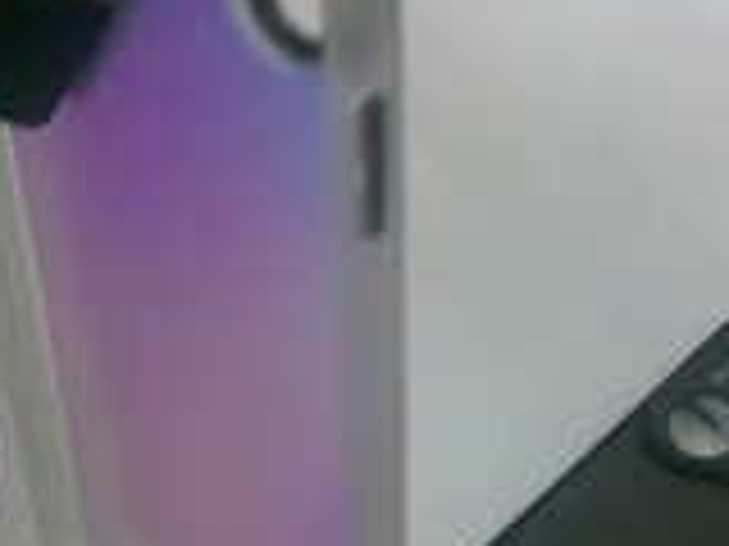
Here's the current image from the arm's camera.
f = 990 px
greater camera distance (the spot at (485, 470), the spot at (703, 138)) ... spot at (703, 138)
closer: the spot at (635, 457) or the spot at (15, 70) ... spot at (15, 70)
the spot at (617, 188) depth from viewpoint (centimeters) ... 31
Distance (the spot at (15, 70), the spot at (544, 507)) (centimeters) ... 17
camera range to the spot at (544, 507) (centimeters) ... 24
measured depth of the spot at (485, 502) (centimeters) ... 26
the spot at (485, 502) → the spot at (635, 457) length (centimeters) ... 4
